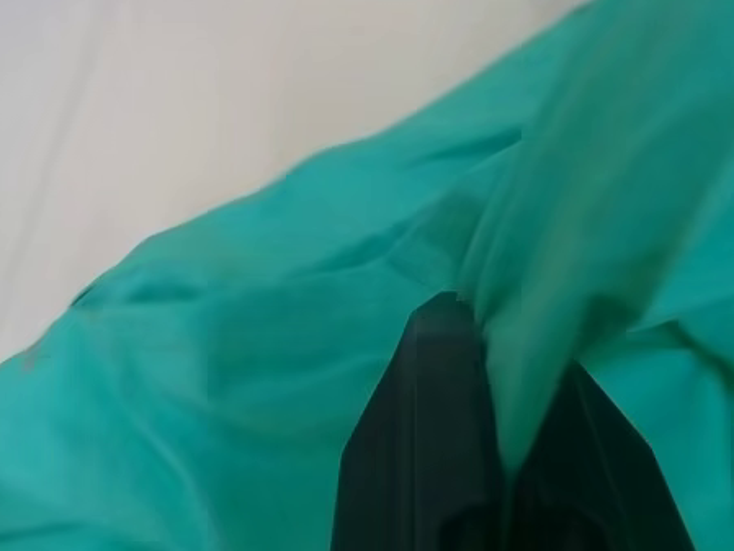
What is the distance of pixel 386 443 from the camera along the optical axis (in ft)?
0.211

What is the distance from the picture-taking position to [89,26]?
0.266 meters

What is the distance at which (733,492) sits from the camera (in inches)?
4.04

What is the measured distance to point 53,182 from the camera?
0.735ft

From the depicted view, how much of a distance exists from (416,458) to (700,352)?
71mm

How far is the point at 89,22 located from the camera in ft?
0.880

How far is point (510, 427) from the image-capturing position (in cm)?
6.7

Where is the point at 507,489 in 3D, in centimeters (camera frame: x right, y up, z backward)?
(1.4, -2.1, -6.3)

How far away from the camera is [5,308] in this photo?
0.188m

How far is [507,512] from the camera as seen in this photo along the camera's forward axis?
0.205 ft

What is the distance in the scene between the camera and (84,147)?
0.754 ft

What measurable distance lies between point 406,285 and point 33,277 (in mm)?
128

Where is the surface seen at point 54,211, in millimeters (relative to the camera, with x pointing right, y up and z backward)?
(-100, 21, -214)

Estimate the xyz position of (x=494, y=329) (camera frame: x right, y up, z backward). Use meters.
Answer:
(0.016, -0.007, -0.079)
